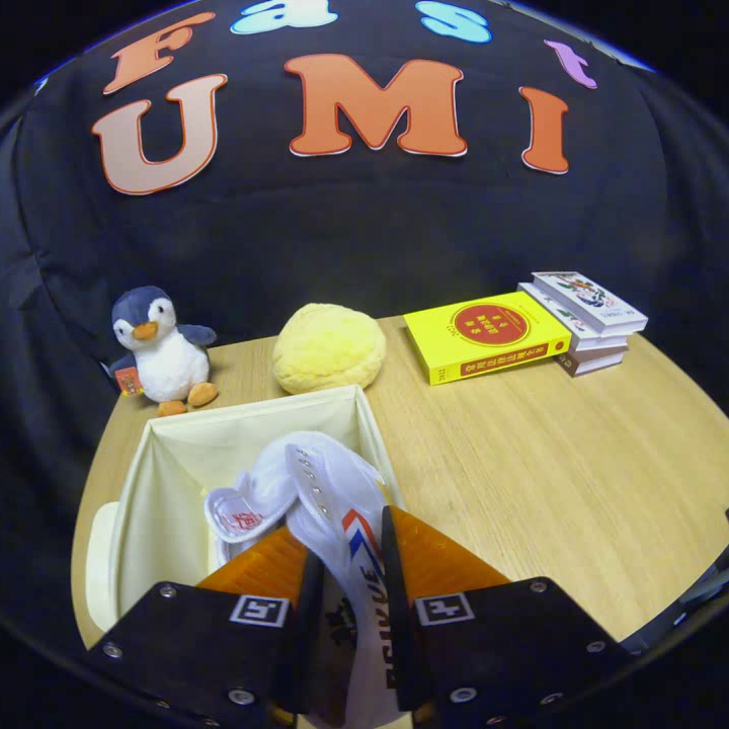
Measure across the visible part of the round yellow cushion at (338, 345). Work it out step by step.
True size ≈ 15.7 cm
Opposite edges: (273, 351), (385, 341)
Size in pixels = sqrt((385 - 273)^2 + (351 - 341)^2) = 112 px
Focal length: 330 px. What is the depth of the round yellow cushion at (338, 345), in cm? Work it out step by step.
Distance from the camera = focal length * true size / size in pixels = 330 * 15.7 / 112 = 46.3 cm
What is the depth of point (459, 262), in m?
0.68
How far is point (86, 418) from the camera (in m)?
0.66
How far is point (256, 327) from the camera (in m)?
0.73
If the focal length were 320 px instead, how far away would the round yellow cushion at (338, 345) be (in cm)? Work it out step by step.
Distance from the camera = focal length * true size / size in pixels = 320 * 15.7 / 112 = 44.9 cm
